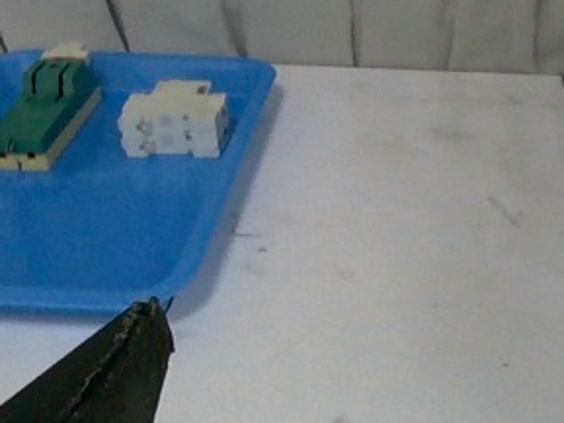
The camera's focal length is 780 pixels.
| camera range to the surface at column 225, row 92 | 69.8 cm |
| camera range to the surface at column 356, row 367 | 44.2 cm |
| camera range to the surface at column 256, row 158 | 62.9 cm |
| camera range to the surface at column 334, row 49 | 73.9 cm |
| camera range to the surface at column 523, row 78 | 72.6 cm |
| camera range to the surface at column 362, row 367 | 44.2 cm |
